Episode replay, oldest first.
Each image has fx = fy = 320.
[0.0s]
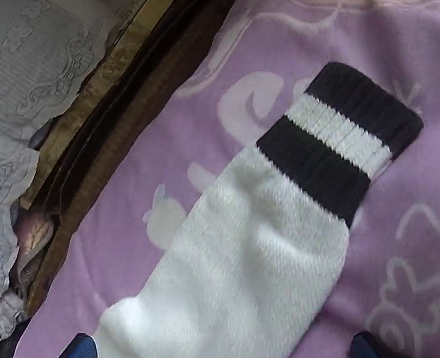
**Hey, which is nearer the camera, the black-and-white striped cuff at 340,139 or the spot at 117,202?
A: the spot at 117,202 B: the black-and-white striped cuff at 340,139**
B

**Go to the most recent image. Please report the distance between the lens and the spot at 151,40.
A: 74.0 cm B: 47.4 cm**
B

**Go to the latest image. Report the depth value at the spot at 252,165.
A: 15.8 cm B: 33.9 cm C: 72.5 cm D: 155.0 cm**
A

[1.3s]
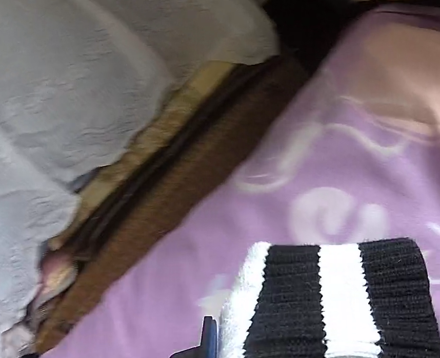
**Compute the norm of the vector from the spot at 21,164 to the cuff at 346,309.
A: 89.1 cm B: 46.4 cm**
B

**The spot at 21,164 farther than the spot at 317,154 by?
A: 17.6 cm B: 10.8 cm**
A

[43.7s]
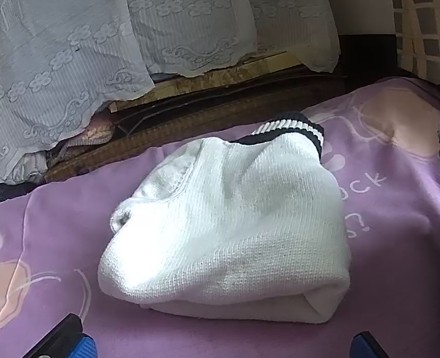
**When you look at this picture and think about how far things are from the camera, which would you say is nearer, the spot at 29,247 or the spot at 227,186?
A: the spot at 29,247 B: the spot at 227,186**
B

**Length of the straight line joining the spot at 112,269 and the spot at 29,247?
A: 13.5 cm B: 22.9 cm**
B

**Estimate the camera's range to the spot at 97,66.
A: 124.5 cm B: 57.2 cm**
B

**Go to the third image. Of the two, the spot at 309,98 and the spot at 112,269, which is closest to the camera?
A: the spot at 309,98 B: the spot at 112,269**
B

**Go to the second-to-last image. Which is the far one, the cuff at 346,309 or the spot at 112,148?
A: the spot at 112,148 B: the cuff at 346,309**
A

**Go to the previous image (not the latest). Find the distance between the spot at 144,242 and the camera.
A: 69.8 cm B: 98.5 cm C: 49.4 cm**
C

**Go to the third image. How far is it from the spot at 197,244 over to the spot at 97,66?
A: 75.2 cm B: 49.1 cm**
B

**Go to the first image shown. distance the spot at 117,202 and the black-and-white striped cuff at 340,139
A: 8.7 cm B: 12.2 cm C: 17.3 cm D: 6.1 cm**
C

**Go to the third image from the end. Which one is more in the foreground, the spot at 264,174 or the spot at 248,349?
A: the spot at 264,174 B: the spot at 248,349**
B

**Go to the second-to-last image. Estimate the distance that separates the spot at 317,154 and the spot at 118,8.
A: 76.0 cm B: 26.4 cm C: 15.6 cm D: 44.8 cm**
D

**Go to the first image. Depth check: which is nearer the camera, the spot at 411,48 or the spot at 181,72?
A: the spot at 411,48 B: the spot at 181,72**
A

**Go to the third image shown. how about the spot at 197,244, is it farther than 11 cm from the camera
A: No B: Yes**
B

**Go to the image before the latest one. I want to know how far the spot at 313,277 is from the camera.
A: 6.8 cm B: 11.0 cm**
B

